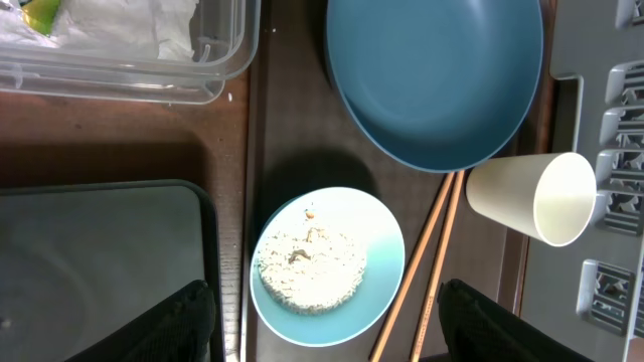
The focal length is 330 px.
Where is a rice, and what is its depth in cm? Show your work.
Pixel: (312, 260)
Opposite edges: (286, 305), (333, 229)
Span in pixels = sqrt((333 - 286)^2 + (305 - 229)^2) = 89 px
Physical span: about 7.2 cm
Depth = focal length * physical span / span in pixels = 330 * 7.2 / 89 = 26.7 cm
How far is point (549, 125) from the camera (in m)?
0.362
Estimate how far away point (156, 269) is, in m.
0.236
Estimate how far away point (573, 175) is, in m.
0.273
